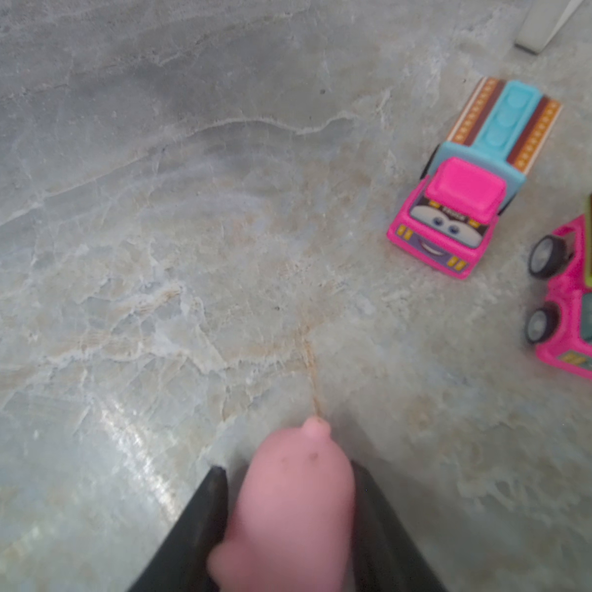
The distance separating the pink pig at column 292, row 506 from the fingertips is 1.9 centimeters.
